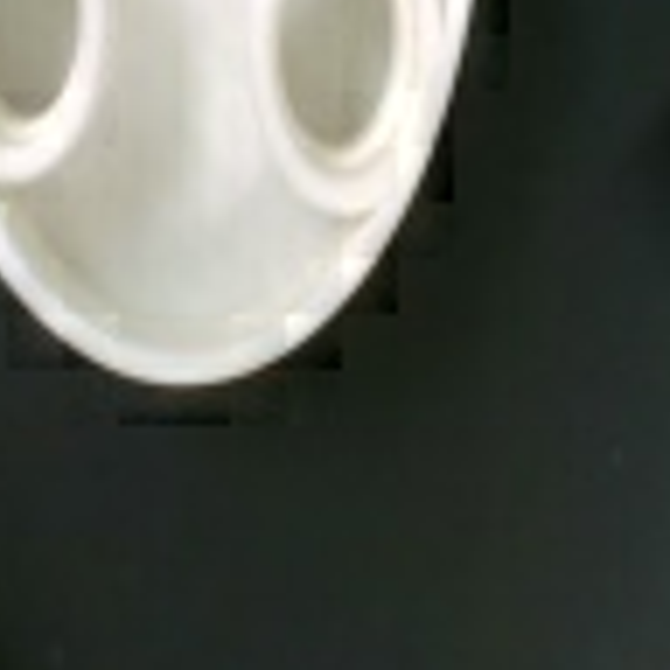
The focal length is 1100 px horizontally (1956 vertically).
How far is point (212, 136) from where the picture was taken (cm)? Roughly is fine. Around 20cm.
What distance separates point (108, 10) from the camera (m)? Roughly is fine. It's about 0.18m away.
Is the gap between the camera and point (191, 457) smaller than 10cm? No.
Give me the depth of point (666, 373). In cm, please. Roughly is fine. 23cm from the camera.
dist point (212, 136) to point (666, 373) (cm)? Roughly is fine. It comes to 10cm.
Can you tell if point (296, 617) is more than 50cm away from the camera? No.
